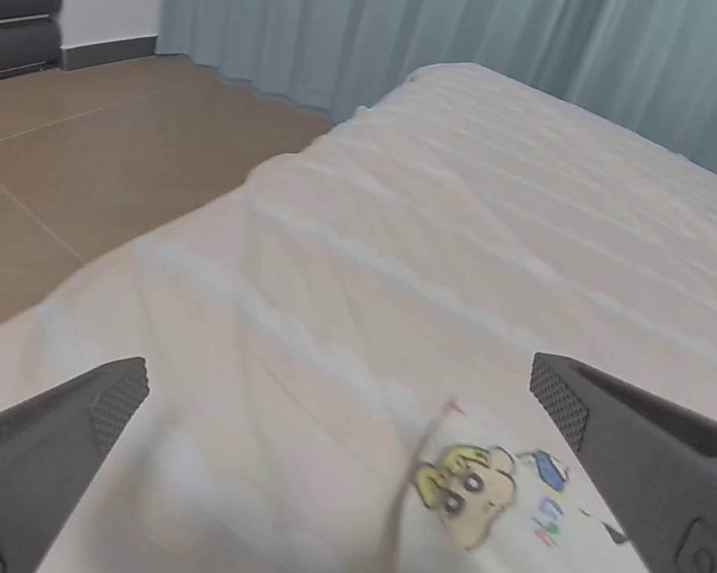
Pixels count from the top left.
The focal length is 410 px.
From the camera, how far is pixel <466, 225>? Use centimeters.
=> 30.3 centimeters
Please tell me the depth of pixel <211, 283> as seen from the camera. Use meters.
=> 0.201 meters
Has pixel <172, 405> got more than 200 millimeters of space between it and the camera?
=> No
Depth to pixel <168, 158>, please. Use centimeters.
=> 100.3 centimeters
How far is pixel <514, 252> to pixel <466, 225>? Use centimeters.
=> 4.1 centimeters
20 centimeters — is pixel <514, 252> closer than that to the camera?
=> No
